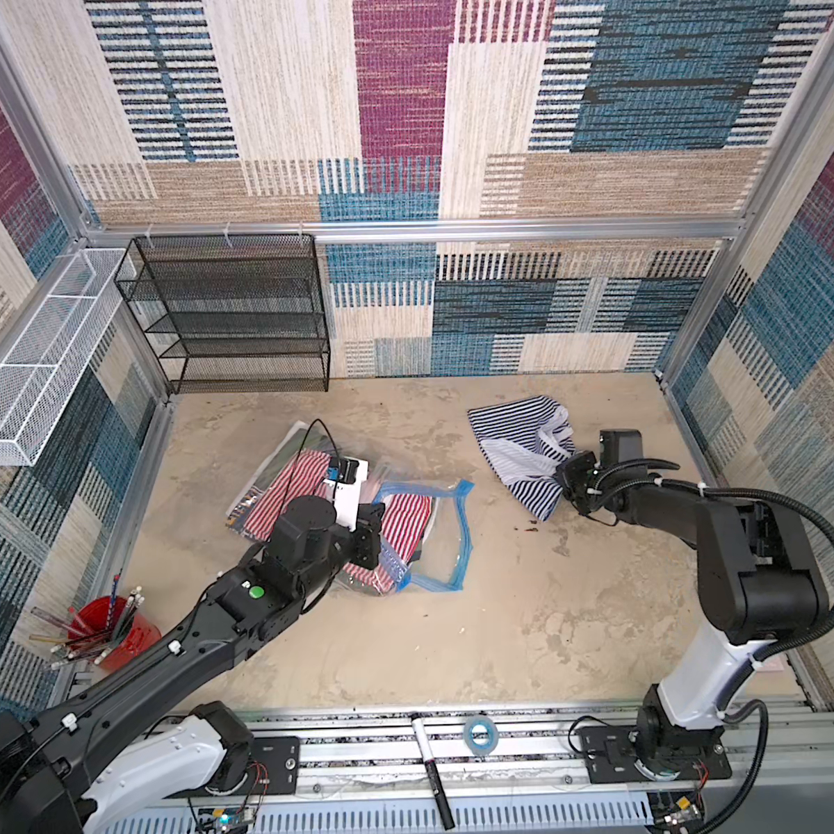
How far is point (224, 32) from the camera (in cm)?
72.6
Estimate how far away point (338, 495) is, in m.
0.664
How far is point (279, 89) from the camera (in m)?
0.785
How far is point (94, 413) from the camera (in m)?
0.997
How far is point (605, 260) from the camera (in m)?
1.042
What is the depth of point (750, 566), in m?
0.508
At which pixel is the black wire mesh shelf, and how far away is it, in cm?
(210, 306), 110.2 cm
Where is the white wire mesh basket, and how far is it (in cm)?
(12, 419), 71.7 cm
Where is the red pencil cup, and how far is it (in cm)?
(110, 632), 80.1 cm
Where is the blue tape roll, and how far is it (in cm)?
(481, 734), 78.4 cm
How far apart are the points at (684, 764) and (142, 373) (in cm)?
121.6
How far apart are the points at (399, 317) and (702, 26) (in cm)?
66.6
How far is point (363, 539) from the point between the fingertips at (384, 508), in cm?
10.5
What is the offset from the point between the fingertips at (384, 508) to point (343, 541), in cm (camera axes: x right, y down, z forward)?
-4.9, 2.5, -11.1
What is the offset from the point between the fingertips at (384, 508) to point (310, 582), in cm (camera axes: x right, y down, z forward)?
-8.2, 6.2, -16.6
